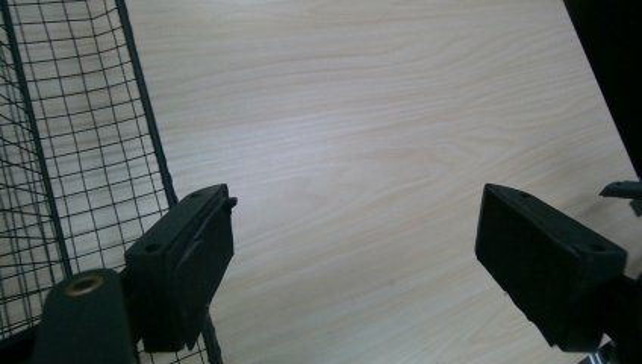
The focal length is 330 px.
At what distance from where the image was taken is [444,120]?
34.9 centimetres

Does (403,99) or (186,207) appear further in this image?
(403,99)

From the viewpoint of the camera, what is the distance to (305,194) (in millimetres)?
284

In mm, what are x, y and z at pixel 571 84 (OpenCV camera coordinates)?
(331, -130, 430)

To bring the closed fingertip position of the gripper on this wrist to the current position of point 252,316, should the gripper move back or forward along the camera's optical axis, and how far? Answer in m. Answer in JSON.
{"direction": "forward", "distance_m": 0.138}

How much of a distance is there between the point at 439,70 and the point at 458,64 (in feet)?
0.09

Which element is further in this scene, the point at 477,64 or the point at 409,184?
the point at 477,64

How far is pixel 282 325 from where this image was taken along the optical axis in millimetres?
258

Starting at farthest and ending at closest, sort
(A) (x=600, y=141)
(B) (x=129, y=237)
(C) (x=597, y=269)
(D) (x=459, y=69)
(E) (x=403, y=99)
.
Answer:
(A) (x=600, y=141)
(D) (x=459, y=69)
(E) (x=403, y=99)
(B) (x=129, y=237)
(C) (x=597, y=269)

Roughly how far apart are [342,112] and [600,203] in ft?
1.15

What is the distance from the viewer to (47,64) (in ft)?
0.79

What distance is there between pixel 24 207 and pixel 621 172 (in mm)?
632

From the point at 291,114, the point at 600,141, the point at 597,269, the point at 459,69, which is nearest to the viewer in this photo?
the point at 597,269

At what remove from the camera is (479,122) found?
36.5 cm

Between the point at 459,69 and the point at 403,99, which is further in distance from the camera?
the point at 459,69

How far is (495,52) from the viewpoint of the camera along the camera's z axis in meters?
0.40

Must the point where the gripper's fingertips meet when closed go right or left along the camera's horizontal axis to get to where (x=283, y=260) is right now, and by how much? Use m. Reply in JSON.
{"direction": "left", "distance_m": 0.040}

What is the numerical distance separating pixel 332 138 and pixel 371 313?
0.16m

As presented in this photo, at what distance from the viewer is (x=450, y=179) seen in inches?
13.26

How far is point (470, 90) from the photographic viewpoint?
0.37 meters

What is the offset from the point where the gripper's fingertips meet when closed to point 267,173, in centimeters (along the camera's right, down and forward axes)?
(-5.5, -1.5, 16.4)

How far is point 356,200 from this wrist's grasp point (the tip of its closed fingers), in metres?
0.19

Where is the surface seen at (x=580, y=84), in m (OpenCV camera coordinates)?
(0.348, -0.131, 0.437)

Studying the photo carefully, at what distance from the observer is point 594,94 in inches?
17.41

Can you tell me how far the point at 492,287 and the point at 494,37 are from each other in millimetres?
294

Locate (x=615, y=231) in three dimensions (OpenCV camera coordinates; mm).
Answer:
(366, 61, 406)

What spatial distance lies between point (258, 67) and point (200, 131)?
78 millimetres
